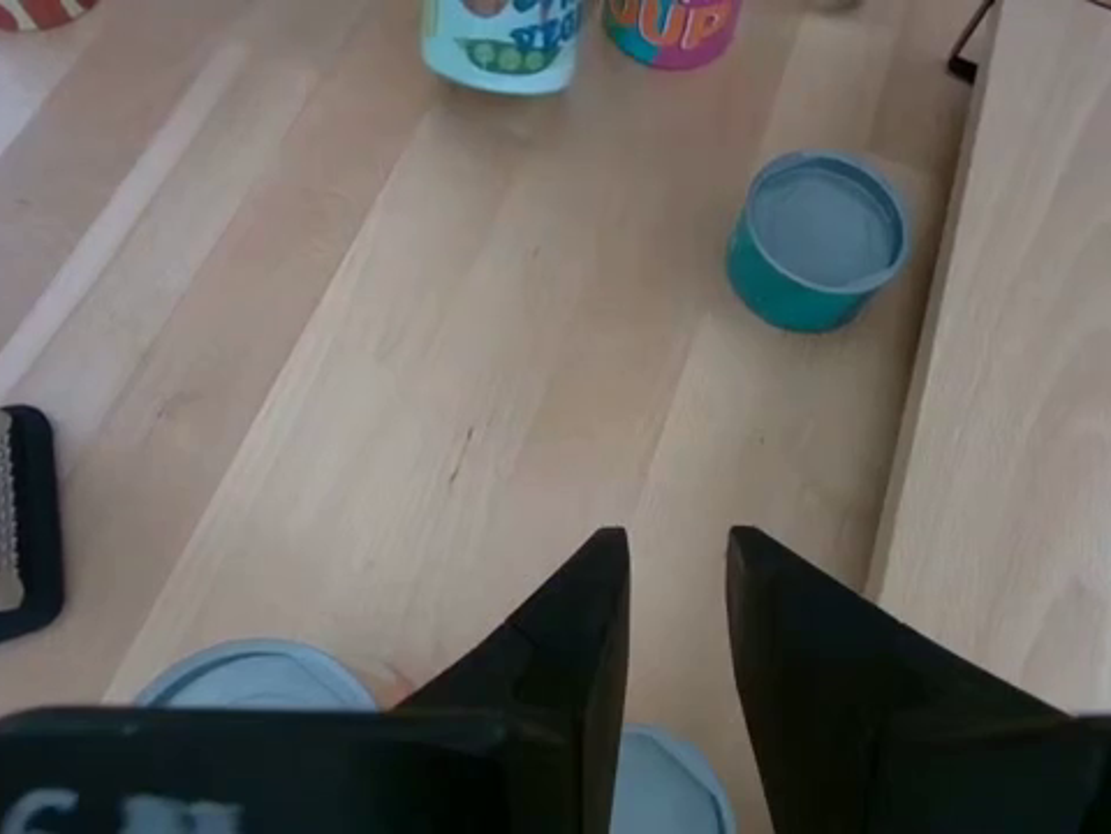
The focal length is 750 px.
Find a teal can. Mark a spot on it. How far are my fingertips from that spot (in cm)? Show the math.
Where the fingertips would meet: at (672, 556), depth ≈ 11.0 cm
Teal can: at (820, 239), depth ≈ 28.7 cm
Ahead = object depth - fingertip depth = 28.7 - 11.0 = 17.7 cm
Right of the fingertips ≈ 7.3 cm
Down from the fingertips ≈ -9.0 cm
Total distance = √(ahead² + right² + down²) = √(17.7² + 7.3² + (-9.0)²) = 21.2 cm
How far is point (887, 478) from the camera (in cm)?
28.8
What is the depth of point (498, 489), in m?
0.270
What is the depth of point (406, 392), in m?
0.279
